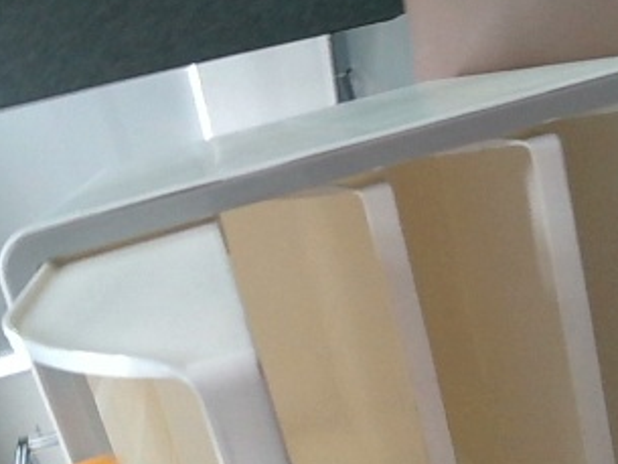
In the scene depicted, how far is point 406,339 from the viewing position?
30.5 cm

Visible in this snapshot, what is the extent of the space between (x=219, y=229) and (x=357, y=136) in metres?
0.062

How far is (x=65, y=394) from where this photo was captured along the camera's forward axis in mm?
283

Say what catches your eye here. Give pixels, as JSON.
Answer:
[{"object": "cream drawer fronts", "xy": [481, 349]}]

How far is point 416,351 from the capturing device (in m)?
0.305

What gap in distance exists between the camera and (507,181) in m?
0.323

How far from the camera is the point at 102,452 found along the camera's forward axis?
0.961 feet

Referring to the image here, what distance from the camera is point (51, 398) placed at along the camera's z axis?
11.08 inches

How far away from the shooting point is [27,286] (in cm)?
24.6

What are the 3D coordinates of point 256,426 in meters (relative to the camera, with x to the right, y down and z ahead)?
(-0.010, 0.037, 0.147)

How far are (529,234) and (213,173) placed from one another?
5.35 inches

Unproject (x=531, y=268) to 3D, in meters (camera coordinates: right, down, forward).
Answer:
(0.097, 0.016, 0.340)

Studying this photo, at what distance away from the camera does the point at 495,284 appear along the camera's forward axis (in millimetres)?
360
